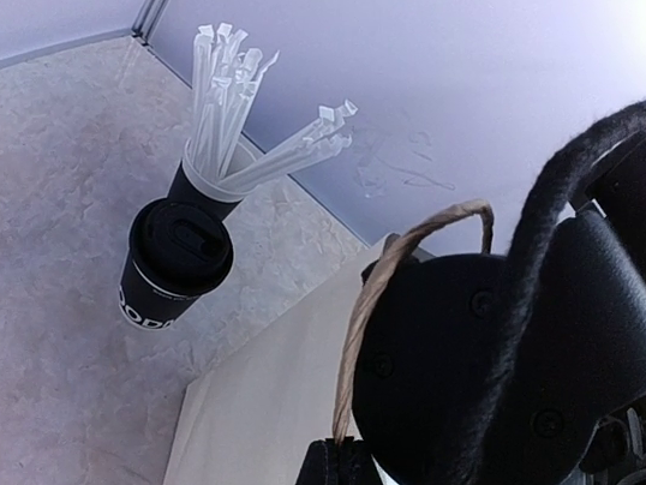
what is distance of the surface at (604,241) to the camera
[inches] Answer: Approximately 2.4 inches
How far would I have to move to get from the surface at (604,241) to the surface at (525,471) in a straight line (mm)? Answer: Approximately 45 millimetres
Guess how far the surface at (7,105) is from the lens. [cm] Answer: Approximately 40.8 centimetres
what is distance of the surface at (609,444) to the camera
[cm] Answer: Approximately 65.4 centimetres
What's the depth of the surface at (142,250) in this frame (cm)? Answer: Approximately 30.3 centimetres
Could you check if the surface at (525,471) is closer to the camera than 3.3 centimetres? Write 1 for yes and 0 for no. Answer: 0
